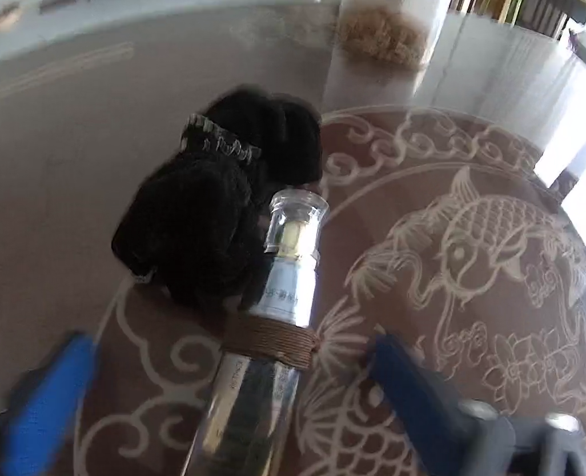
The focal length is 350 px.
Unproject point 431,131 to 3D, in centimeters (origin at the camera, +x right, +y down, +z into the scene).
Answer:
(8.9, -6.5, 20.2)

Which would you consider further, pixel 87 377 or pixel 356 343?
pixel 356 343

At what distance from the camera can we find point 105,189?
14.6cm

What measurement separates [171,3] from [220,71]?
1.770 meters

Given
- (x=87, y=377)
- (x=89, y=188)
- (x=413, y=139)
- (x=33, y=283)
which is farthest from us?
(x=413, y=139)

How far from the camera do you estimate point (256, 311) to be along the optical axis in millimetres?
102

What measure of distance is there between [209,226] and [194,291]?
3.0 cm

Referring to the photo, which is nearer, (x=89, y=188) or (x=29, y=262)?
(x=29, y=262)

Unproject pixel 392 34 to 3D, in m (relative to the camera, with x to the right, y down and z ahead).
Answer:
(0.082, -0.153, 0.230)

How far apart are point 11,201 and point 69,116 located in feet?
0.221

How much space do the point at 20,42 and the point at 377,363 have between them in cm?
213.1

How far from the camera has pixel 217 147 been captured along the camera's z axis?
0.395 ft

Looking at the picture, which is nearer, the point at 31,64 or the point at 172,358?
the point at 172,358

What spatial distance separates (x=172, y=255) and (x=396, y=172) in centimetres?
12.2

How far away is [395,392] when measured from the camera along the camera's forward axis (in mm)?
96

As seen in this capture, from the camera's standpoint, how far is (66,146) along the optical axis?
158 millimetres

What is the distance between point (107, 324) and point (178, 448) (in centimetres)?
5.3

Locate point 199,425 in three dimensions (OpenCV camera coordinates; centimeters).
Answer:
(-2.6, 5.7, 9.3)

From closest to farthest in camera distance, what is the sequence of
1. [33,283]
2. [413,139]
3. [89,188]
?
[33,283], [89,188], [413,139]

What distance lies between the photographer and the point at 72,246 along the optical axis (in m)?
0.128

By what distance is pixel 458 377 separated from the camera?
0.122 metres

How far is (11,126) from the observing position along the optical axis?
0.163m

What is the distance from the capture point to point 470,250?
6.16 inches
